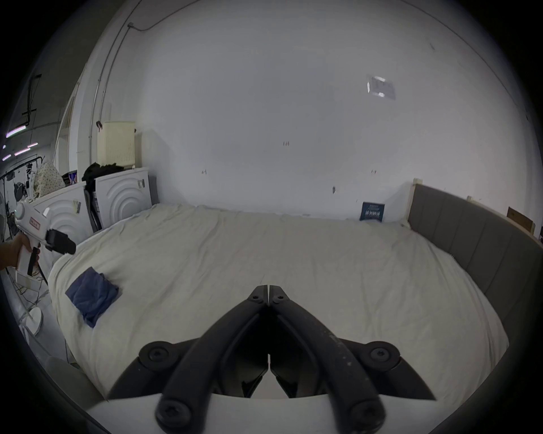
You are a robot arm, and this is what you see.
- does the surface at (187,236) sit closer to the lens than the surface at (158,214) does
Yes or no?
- Yes
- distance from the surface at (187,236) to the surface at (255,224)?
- It comes to 358 millimeters.
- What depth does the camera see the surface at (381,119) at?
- About 787 millimeters from the camera.
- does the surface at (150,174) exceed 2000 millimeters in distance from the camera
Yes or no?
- No
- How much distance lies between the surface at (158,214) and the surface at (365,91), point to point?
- 1666 millimeters or so.
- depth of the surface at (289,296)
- About 394 millimeters from the camera.
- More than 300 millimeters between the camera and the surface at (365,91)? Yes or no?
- Yes
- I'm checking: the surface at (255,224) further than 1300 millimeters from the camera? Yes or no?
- No
